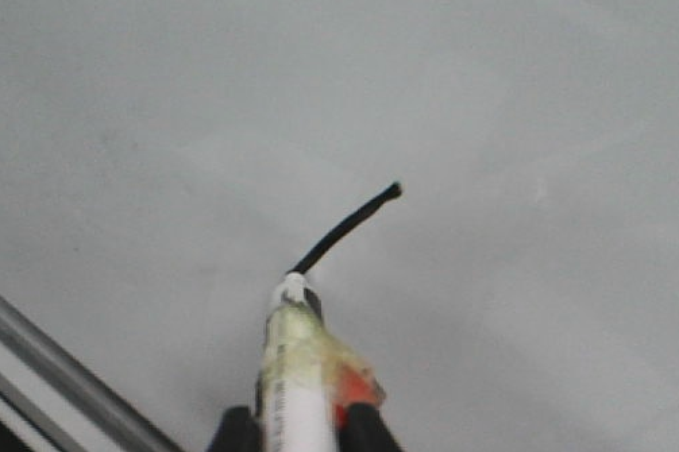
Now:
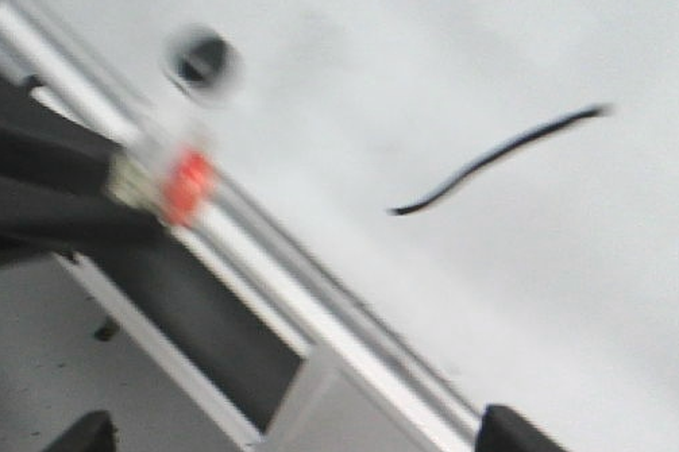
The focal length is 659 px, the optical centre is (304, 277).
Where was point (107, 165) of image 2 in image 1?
out of view
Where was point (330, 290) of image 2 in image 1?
out of view
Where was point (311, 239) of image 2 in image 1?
[141, 398]
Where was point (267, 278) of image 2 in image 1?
out of view
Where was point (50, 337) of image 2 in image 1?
out of view
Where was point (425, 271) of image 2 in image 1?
hidden
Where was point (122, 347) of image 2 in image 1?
out of view
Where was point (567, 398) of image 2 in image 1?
out of view
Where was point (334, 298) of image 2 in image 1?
out of view
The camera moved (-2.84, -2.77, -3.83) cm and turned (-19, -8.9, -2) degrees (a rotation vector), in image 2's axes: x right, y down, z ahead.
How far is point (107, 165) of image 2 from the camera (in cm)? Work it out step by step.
Match in image 1: out of view, so can't triangulate
Depth by eye ~ 22.0 cm
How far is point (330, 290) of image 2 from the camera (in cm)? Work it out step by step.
Match in image 1: out of view, so can't triangulate
Depth by eye ~ 35.1 cm
